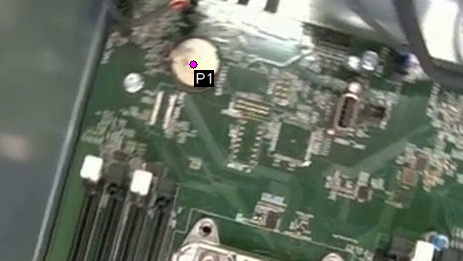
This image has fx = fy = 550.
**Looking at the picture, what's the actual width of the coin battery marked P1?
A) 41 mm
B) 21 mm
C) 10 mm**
B)

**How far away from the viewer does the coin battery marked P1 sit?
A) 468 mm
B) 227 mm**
B)

